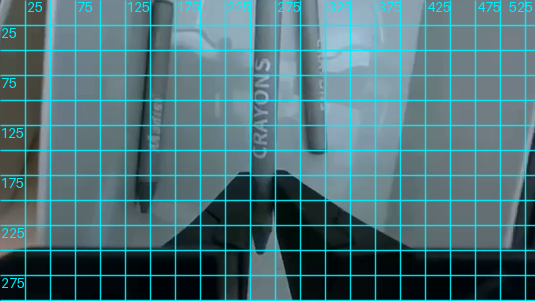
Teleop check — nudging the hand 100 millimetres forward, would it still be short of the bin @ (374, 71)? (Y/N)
N

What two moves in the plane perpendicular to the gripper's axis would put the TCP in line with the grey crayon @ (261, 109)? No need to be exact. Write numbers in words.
two millimetres left; twenty-nine millimetres up

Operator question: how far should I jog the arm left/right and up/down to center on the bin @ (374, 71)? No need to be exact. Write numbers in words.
fifty-eight millimetres right; thirty millimetres up

